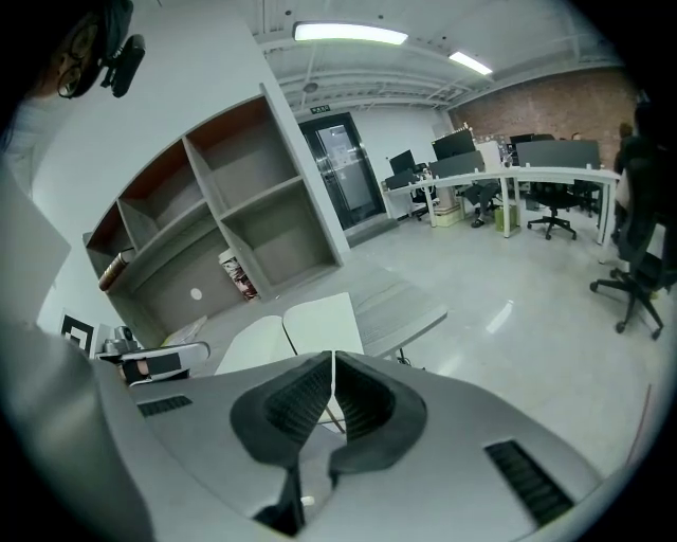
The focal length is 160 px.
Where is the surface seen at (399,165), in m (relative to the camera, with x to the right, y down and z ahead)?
(1.064, -1.831, 2.318)

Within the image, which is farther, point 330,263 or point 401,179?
point 401,179

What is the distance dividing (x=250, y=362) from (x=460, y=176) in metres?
2.369

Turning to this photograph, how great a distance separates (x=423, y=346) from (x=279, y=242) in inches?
36.33

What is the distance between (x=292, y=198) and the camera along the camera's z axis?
50.1 centimetres

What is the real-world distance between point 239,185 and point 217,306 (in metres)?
0.455

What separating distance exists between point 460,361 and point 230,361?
964mm

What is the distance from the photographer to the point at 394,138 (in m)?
2.585

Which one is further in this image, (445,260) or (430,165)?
(430,165)

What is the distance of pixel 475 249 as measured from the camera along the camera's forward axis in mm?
1360

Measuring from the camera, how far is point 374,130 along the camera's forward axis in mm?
2490

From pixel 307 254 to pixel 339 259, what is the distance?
153 mm

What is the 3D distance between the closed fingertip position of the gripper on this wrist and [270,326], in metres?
0.238

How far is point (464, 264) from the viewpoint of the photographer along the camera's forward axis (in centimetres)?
125.2

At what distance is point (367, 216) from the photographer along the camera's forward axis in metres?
3.180

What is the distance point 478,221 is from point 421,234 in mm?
841

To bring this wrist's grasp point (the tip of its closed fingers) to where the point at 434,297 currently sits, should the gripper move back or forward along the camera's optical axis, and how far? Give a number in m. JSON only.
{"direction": "forward", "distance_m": 0.113}

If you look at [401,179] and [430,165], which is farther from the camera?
[401,179]

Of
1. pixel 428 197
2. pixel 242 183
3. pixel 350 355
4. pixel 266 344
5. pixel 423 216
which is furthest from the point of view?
pixel 423 216

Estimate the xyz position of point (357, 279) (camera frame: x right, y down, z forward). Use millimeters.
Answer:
(47, 16, 367)

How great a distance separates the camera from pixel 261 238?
51.5cm

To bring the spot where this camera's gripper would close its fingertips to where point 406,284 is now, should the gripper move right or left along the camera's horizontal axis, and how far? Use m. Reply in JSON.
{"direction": "right", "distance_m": 0.135}

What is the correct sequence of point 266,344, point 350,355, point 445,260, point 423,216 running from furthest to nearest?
point 423,216, point 445,260, point 266,344, point 350,355

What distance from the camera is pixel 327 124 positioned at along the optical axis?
2.449 meters

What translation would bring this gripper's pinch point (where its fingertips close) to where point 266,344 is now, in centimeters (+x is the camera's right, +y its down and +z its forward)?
(-12.0, 7.6, 15.4)

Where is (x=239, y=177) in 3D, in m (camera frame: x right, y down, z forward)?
(-0.314, -0.310, 0.424)

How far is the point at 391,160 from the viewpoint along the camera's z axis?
2386 millimetres
